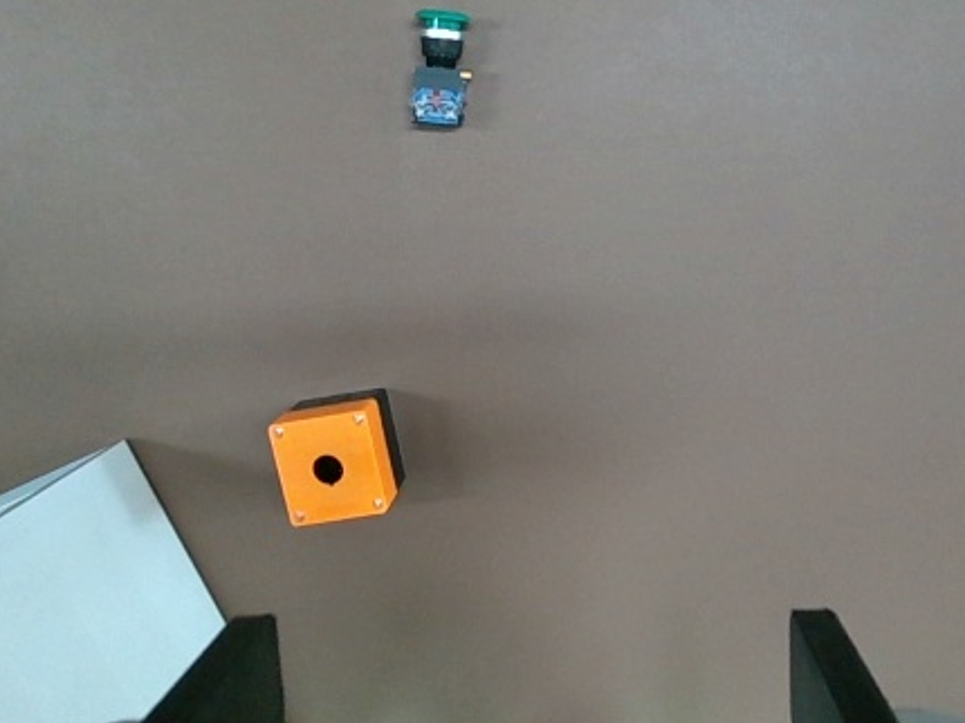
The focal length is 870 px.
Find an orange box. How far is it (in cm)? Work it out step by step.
Position in the image: (335, 443)
Endpoints: (279, 469), (398, 448)
Span in pixels = √((398 - 279)² + (469 - 448)²) = 121 px
True span ≈ 8.5 cm
Depth = focal length · true span / span in pixels = 870 · 8.5 / 121 = 61.1 cm
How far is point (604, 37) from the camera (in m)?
0.623
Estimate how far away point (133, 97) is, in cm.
63.4
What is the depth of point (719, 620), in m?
0.704
